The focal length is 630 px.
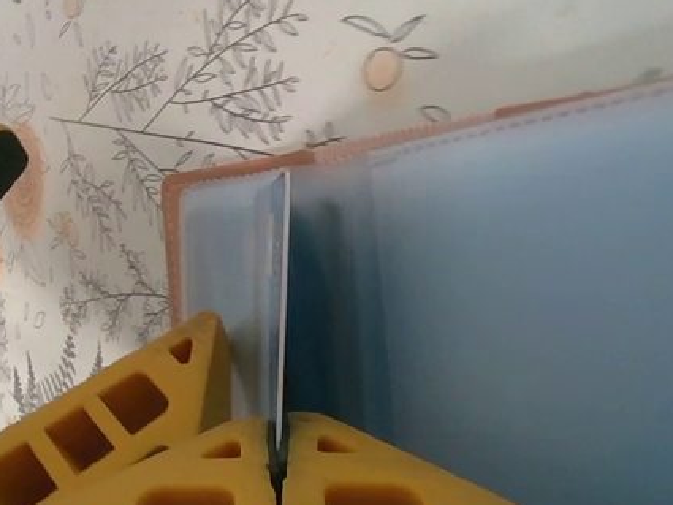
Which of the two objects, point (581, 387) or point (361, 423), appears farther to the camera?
point (361, 423)

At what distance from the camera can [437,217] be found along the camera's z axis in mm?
112

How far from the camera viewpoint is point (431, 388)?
0.116 meters

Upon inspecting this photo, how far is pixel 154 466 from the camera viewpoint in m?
0.075

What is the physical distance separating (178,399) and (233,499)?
0.047 meters

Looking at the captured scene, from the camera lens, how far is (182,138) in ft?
0.528

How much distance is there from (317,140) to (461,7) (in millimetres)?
39

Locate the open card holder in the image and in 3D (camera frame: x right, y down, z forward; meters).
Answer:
(182, 241), at (-0.041, -0.003, 0.165)

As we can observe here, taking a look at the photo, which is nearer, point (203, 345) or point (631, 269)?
point (631, 269)

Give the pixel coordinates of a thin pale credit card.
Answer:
(277, 303)

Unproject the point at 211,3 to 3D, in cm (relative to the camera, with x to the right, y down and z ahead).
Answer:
(-3.0, -6.1, 14.7)

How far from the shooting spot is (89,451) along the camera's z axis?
0.111 metres

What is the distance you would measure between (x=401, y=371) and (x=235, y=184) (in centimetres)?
5.9

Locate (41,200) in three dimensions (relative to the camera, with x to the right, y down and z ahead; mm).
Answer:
(-111, -20, 226)

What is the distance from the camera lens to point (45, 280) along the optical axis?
9.14 inches

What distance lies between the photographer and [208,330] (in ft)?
0.423

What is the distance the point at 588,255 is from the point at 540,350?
0.056ft

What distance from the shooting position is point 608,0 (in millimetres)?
89

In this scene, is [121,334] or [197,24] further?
[121,334]
